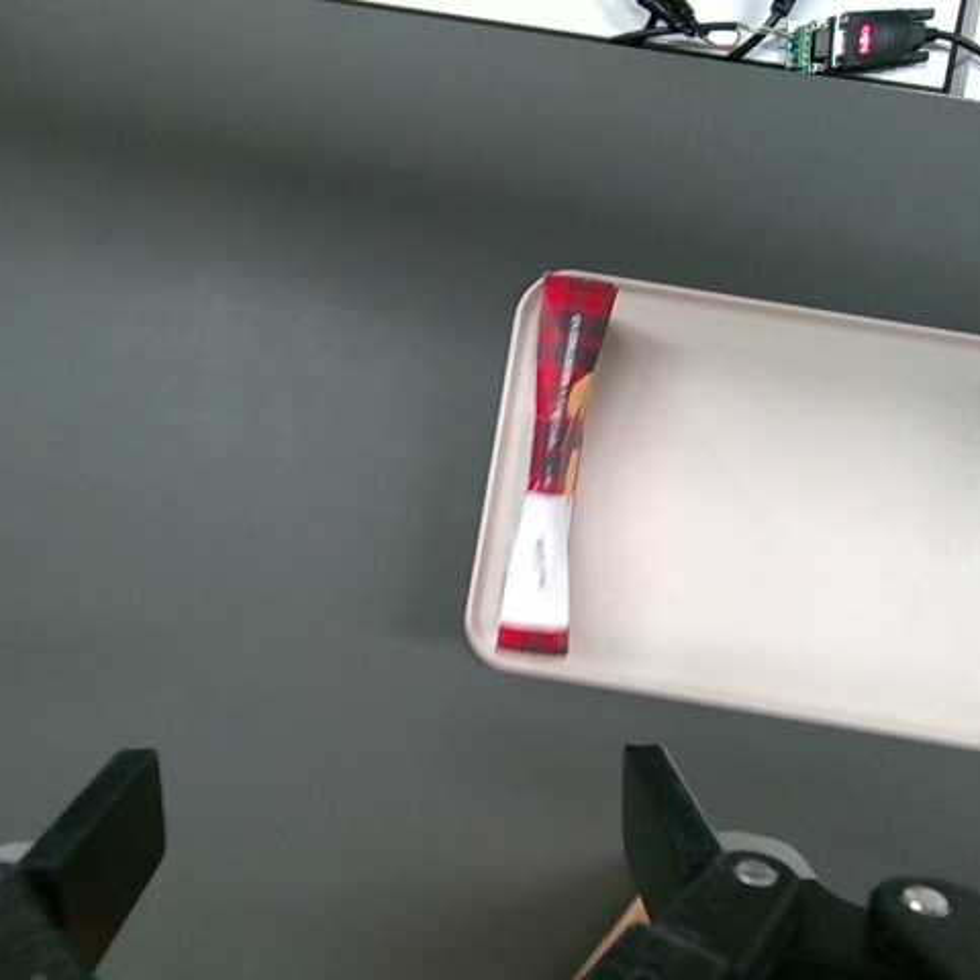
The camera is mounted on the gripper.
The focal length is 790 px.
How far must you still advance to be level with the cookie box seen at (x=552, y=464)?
~0.272 m.
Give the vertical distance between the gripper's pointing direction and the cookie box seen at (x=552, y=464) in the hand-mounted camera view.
0.027 m up.
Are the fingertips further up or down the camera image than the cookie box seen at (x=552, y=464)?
Down.
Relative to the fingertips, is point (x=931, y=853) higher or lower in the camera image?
Lower.
